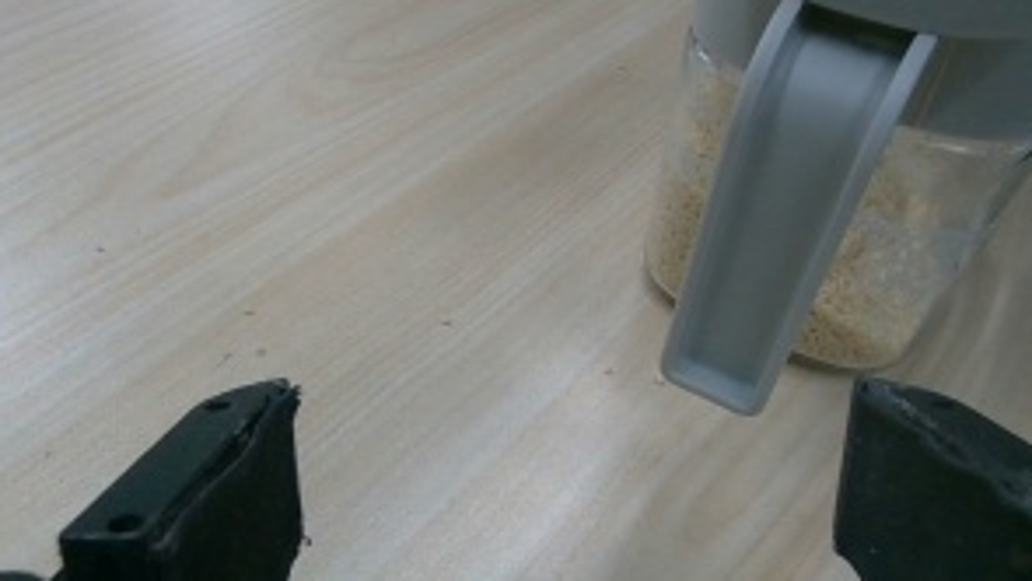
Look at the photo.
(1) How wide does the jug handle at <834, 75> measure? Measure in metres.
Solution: Width-wise, the jug handle at <834, 75> comes in at 0.021 metres.
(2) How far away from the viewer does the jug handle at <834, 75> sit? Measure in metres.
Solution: From where the picture was taken, the jug handle at <834, 75> is about 0.112 metres away.
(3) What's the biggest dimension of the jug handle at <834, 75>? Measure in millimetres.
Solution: End to end, the jug handle at <834, 75> spans about 69 millimetres.
